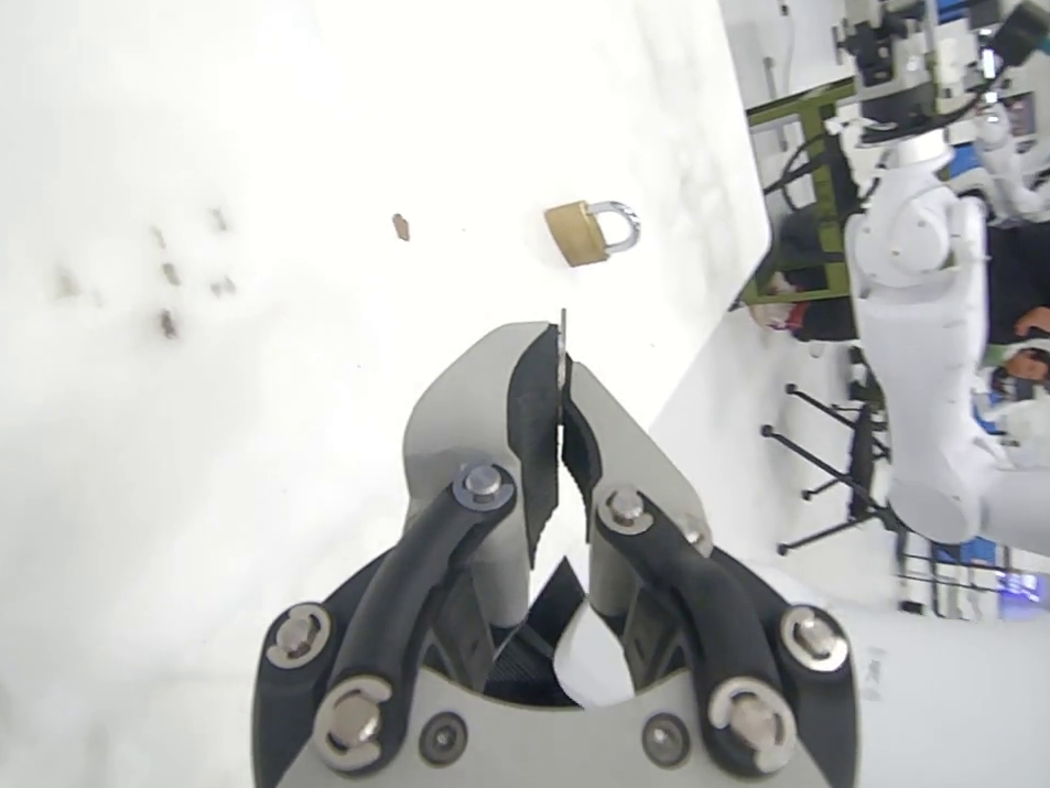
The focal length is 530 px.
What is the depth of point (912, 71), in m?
0.42
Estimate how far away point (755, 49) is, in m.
2.54
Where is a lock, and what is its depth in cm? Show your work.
Location: (575, 228)
Opposite edges: (589, 203), (600, 261)
Size in the image = √((600 − 589)² + (261 − 203)²) = 59 px
Real size ≈ 4.0 cm
Distance = focal length × real size / size in the image = 530 × 4.0 / 59 = 35.9 cm
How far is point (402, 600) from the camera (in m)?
0.07
